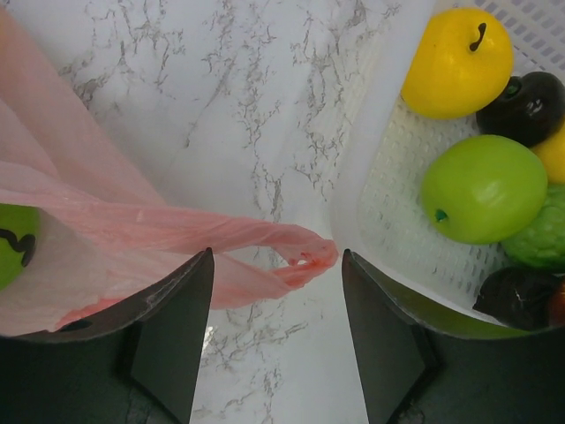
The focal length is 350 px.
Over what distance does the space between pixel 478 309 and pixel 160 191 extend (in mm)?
271

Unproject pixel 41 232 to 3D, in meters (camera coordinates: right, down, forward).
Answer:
(-0.142, 0.012, 0.203)

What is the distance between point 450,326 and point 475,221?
189 millimetres

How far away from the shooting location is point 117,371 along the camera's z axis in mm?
64

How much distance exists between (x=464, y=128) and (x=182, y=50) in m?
0.25

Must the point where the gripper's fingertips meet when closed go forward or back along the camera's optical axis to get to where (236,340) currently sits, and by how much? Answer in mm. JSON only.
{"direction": "forward", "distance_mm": 94}

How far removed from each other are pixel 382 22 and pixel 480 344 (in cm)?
33.1

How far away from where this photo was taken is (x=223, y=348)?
24.0 cm

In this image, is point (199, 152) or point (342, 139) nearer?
point (199, 152)

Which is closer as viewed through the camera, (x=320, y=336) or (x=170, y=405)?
(x=170, y=405)

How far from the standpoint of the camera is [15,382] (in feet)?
0.15

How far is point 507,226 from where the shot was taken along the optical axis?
0.23m

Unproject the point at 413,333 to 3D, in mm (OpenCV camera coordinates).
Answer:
(28, 25, 72)

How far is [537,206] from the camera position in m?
0.23

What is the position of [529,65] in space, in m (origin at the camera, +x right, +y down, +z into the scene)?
(0.212, -0.126, 0.292)

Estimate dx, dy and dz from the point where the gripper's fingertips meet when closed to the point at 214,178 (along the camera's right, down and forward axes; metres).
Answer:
(-0.047, -0.045, 0.102)

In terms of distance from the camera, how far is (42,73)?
0.21 m

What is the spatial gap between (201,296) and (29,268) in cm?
13.5

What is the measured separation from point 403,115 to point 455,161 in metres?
0.08

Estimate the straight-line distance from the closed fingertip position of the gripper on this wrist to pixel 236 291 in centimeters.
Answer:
6.6

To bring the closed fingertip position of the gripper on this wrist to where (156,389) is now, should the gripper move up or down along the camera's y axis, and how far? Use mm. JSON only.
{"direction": "down", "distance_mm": 22}

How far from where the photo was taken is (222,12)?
267 millimetres

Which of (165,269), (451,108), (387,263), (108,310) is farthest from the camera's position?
(387,263)

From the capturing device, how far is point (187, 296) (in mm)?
109

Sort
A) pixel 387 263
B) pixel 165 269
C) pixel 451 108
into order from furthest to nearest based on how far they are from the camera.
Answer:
pixel 387 263, pixel 451 108, pixel 165 269

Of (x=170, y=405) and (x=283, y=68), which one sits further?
(x=283, y=68)

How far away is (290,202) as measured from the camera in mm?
266
